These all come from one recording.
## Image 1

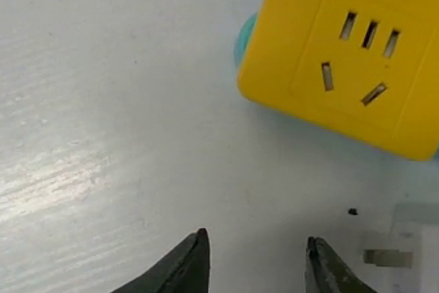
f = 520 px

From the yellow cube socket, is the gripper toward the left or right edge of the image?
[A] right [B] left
[B]

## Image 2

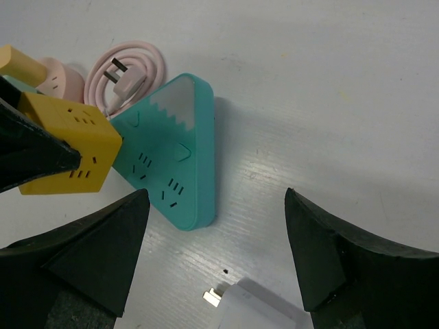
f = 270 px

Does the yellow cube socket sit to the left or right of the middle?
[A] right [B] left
[B]

